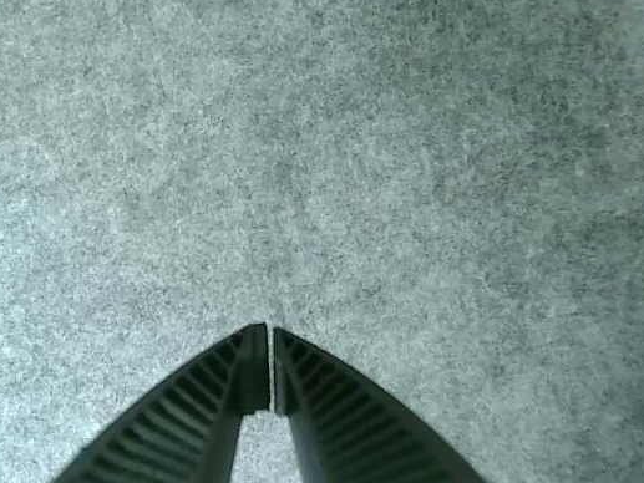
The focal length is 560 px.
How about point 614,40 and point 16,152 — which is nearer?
point 614,40

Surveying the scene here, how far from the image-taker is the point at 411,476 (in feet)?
0.28

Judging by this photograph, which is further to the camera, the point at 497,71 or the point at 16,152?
the point at 16,152

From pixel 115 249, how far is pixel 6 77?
91 millimetres

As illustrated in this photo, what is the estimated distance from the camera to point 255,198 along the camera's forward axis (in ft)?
0.81

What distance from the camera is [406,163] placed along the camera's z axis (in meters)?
0.24

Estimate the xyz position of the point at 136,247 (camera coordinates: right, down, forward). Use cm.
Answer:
(-8.6, 0.3, 25.6)

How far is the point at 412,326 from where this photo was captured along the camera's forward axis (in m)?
0.25

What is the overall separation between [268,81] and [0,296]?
165 mm

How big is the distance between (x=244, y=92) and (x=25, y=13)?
0.10 m

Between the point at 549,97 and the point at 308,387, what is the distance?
0.572 feet

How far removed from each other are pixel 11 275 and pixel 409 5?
0.22 metres

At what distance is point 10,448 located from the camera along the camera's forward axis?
0.28 meters

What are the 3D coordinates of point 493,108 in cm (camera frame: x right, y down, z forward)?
(7.0, -5.4, 23.2)

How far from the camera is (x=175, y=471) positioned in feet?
0.28

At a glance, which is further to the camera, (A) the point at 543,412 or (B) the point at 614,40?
(A) the point at 543,412

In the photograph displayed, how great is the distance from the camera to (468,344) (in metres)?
0.25

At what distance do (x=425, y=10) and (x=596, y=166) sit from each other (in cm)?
9.3

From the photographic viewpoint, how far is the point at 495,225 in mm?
240

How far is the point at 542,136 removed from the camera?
9.16 inches

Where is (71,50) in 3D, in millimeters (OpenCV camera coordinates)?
(-110, -84, 245)
